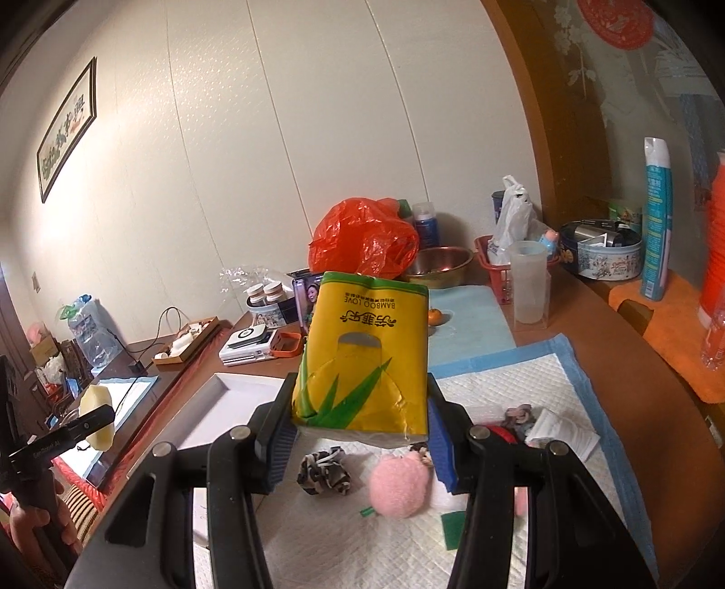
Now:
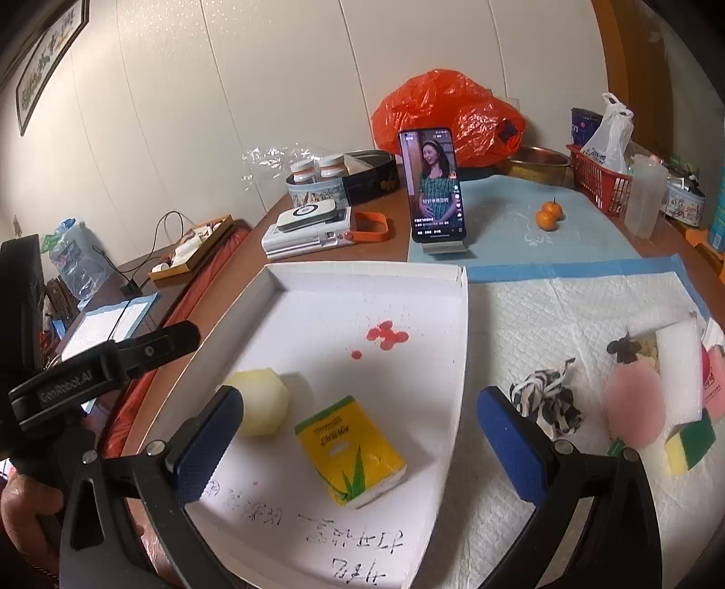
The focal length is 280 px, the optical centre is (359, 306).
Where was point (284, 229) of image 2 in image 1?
[232, 346]
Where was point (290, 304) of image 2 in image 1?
[227, 400]
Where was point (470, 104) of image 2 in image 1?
[370, 229]
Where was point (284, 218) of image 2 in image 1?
[233, 338]
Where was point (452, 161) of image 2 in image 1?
hidden
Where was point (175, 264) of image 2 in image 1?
[172, 354]
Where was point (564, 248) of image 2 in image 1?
hidden
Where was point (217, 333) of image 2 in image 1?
[183, 412]
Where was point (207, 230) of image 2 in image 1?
[199, 328]
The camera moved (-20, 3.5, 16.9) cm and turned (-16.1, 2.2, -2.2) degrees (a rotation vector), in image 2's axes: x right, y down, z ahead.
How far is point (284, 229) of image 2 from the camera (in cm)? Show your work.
Same point in image 1: (232, 346)
Lens distortion: too large to triangulate
Estimated depth ≈ 41.2 cm
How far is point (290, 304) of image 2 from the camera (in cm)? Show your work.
Same point in image 1: (227, 400)
Lens distortion: too large to triangulate
Estimated depth ≈ 34.4 cm
